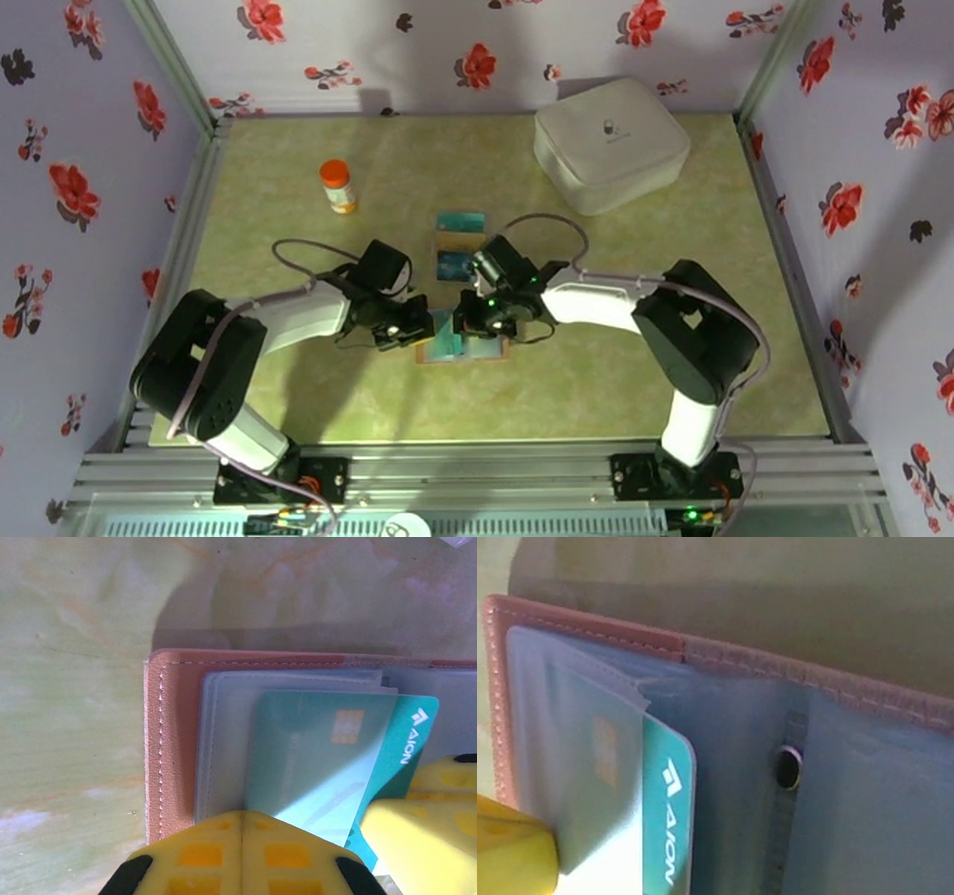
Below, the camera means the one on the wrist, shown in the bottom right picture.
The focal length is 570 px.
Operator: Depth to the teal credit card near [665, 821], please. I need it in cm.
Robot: 8.9
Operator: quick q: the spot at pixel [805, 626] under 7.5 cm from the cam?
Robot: no
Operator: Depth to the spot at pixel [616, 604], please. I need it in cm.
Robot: 11.2
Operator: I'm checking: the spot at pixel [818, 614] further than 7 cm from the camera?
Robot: yes
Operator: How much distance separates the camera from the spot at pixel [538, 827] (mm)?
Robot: 120
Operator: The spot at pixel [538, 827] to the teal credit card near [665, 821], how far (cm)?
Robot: 4.4
